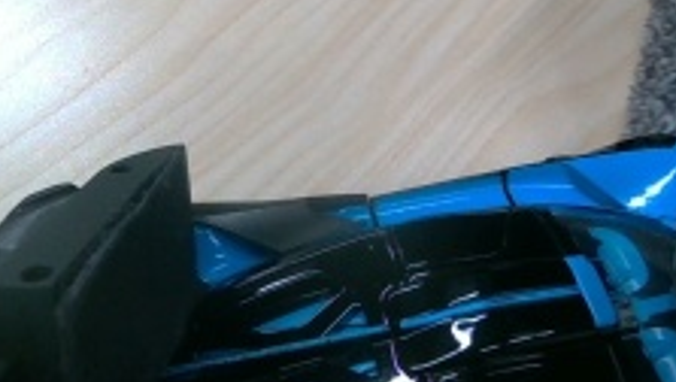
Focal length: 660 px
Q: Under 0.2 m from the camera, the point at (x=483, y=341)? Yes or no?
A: Yes.
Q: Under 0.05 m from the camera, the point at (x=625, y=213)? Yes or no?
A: No.
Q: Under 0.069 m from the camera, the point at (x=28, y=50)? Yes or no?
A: No.
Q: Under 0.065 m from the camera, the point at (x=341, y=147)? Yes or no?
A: No.
